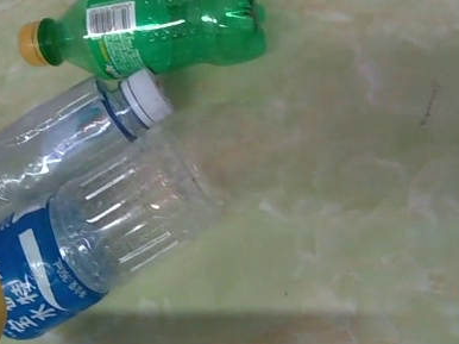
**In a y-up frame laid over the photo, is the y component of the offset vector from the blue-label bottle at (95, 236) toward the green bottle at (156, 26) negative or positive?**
positive

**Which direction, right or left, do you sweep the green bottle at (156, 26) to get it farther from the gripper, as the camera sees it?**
left

